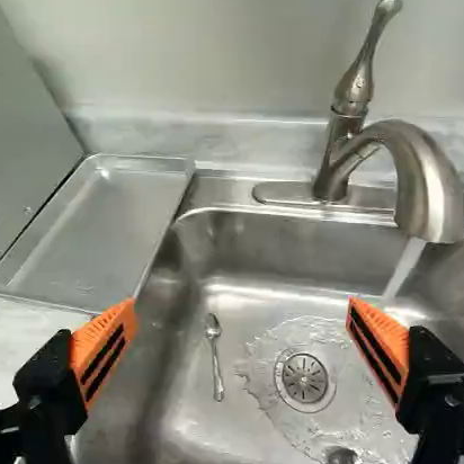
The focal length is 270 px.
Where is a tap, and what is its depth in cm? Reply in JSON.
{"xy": [437, 197], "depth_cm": 20.5}
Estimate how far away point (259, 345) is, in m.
0.538
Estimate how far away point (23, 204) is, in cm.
42.5
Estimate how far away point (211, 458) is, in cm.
43.4
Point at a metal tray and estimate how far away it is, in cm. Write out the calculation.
Position in the image: (85, 253)
Opposite edges: (47, 304), (162, 158)
Apparent size = √((162 − 47)² + (304 − 158)²) = 186 px
True size ≈ 32.3 cm
Distance = focal length × true size ÷ apparent size = 270 × 32.3 ÷ 186 = 46.9 cm
